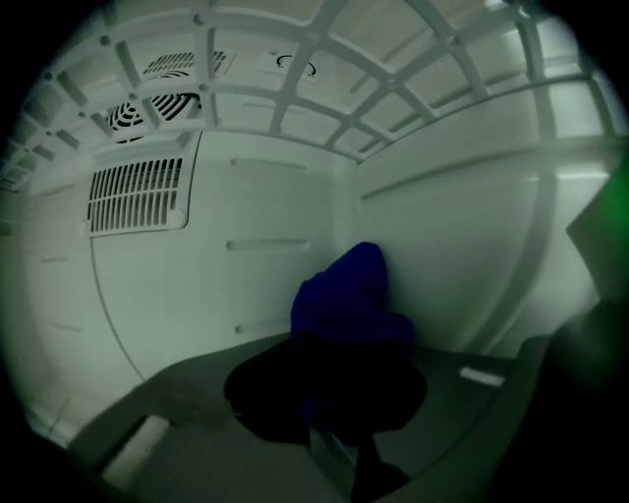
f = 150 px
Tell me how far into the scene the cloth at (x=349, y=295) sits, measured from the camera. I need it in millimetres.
98 mm
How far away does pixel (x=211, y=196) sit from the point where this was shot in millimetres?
79 mm
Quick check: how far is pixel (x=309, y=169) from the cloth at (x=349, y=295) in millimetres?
97 mm
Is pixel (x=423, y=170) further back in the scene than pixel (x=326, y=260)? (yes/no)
no
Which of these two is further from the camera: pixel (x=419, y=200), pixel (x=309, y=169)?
pixel (x=309, y=169)
